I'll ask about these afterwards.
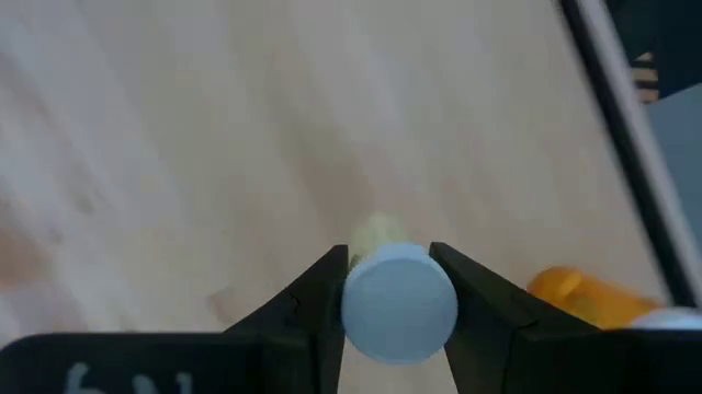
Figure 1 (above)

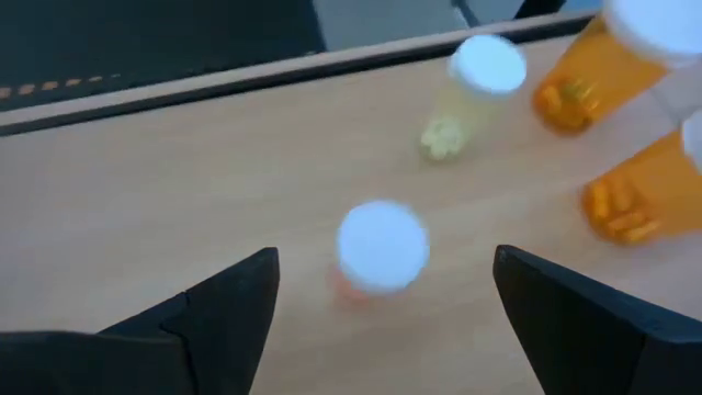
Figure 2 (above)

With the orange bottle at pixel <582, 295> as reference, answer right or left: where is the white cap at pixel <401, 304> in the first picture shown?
Left.

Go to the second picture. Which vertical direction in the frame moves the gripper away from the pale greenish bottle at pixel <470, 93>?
Down.

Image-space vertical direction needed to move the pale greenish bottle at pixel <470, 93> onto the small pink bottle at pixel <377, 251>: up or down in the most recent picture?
Down.

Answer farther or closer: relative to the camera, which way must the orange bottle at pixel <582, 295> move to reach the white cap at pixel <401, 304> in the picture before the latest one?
Closer.

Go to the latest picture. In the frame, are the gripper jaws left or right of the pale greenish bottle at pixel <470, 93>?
Left.

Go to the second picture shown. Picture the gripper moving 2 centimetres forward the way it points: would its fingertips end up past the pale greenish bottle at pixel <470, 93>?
No.

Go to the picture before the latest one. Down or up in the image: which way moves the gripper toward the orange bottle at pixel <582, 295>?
Down.

